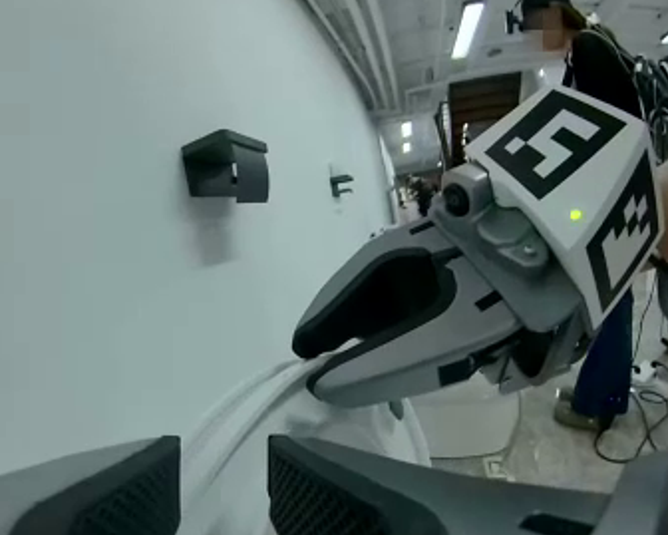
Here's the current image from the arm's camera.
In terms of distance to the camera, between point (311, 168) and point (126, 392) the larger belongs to point (311, 168).
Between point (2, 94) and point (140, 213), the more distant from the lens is point (140, 213).
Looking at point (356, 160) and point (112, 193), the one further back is point (356, 160).
